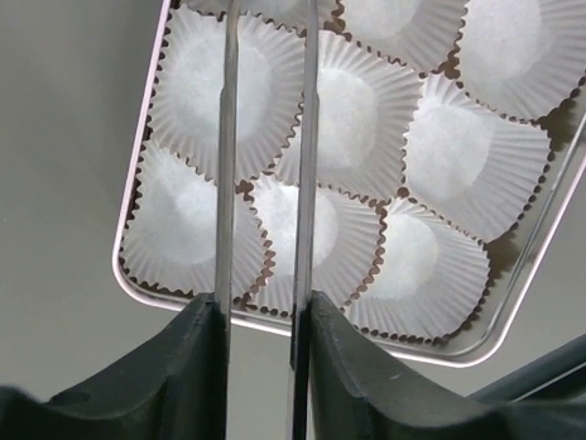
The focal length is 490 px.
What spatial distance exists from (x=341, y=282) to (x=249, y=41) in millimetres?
116

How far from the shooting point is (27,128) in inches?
8.82

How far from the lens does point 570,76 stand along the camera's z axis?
0.753 ft

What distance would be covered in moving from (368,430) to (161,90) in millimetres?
167

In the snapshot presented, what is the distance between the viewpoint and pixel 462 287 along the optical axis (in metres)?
0.256

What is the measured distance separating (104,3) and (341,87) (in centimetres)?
11.2

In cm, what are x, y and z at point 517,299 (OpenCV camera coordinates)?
(10.3, 3.6, 23.2)

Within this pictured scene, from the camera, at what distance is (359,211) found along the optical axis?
229mm

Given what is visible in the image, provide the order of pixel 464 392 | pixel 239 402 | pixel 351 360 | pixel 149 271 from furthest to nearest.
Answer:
1. pixel 464 392
2. pixel 239 402
3. pixel 149 271
4. pixel 351 360

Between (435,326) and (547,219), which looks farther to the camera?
(435,326)

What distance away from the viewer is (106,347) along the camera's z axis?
0.262m

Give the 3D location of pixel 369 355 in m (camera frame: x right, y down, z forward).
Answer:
(0.015, 0.026, 0.095)

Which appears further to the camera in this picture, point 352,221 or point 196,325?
point 352,221

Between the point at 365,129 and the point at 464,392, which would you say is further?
the point at 464,392

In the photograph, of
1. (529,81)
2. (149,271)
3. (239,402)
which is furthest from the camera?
(239,402)

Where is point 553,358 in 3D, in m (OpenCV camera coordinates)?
(0.163, 0.087, 0.315)

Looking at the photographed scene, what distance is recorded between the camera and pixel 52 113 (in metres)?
0.224

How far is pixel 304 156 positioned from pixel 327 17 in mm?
57

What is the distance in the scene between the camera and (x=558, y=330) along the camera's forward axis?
30.8 cm

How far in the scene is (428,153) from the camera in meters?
0.249

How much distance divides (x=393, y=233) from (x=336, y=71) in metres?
0.081

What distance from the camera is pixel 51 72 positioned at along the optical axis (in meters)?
0.219
